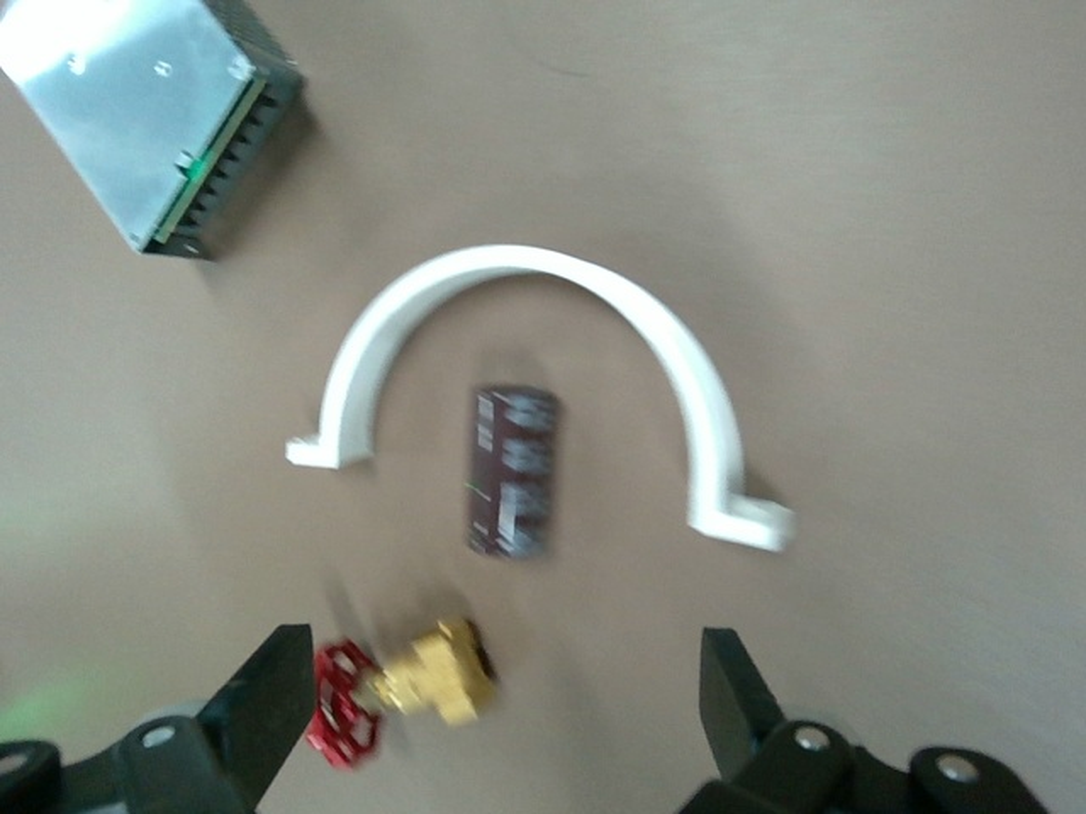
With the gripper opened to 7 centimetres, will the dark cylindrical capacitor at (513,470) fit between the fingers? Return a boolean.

True

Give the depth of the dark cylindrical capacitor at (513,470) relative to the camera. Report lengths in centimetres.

23.8 centimetres.

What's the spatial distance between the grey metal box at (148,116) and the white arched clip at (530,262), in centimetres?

17.6 centimetres.

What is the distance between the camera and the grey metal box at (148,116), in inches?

10.5 inches.

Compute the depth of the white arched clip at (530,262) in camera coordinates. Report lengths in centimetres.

23.0 centimetres.

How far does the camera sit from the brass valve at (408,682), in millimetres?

267 millimetres.

